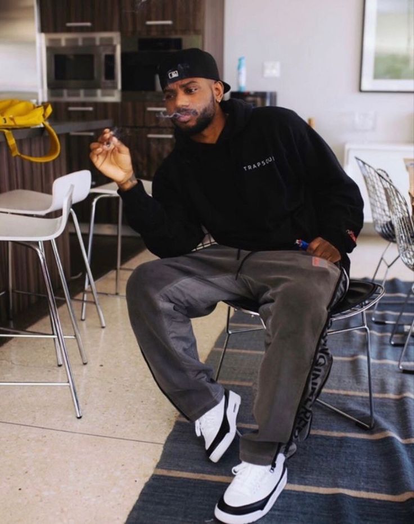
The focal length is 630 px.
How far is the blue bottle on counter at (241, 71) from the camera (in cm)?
498.4
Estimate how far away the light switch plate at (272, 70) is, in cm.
507.8
